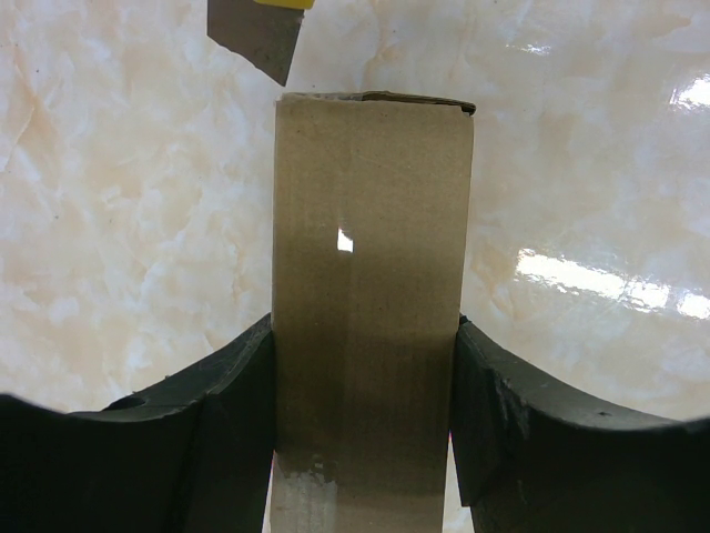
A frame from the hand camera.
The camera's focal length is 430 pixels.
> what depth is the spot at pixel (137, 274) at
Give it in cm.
24.7 cm
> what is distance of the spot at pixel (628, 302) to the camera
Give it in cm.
18.7 cm
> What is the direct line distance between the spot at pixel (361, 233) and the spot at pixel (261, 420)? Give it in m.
0.054 m
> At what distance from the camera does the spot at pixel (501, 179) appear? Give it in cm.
19.4 cm
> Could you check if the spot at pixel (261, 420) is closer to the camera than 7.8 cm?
no
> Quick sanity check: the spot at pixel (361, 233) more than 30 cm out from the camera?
no
